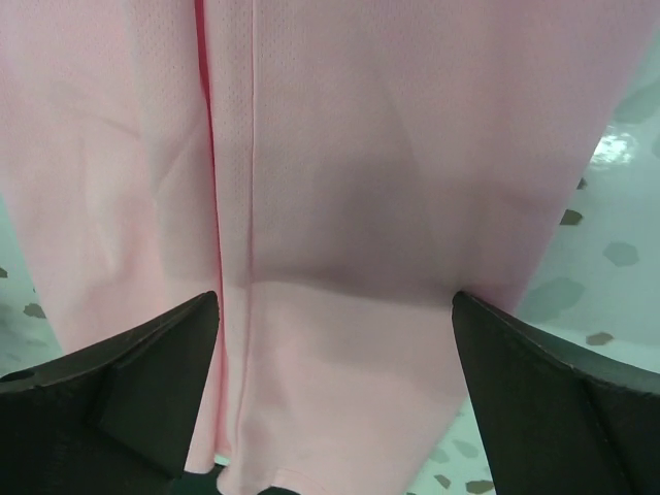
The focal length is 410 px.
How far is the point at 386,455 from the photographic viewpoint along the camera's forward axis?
21.1 cm

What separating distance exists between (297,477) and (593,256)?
0.213 meters

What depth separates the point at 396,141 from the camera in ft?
0.395

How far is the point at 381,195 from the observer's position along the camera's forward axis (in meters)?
0.130

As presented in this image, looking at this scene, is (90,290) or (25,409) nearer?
(25,409)

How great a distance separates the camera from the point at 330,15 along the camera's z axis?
4.13 inches

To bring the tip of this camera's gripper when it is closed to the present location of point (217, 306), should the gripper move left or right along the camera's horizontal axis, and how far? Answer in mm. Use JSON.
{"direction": "left", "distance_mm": 43}

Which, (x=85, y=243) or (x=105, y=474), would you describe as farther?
(x=85, y=243)

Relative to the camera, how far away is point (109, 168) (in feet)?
0.495

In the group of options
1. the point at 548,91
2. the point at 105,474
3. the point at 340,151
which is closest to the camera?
the point at 105,474

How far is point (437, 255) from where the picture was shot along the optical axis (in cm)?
13.7

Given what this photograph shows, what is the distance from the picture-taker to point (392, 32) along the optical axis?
0.347ft

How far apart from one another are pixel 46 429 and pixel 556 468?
92 mm

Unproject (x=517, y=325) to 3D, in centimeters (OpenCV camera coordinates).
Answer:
(4.8, 1.9, 10.8)

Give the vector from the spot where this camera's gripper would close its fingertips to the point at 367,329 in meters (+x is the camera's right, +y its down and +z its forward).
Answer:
(0.013, 0.013, 0.015)

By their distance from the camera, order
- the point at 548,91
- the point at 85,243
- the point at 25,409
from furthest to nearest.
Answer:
the point at 85,243
the point at 548,91
the point at 25,409

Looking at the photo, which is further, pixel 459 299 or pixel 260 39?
pixel 459 299

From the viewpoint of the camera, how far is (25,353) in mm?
265

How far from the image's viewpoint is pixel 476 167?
0.119 m

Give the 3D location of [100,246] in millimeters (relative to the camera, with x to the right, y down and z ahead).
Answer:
(-101, -3, 171)

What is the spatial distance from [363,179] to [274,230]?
0.037 metres

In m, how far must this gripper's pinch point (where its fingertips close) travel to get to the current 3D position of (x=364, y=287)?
0.013

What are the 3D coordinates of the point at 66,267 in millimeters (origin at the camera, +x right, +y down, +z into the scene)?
(-123, 6, 181)

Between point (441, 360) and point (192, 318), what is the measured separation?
98 mm

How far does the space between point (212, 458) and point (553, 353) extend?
22.6 cm

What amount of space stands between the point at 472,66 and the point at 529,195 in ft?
0.132

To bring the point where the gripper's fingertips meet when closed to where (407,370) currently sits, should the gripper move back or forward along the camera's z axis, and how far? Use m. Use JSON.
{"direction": "forward", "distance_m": 0.022}
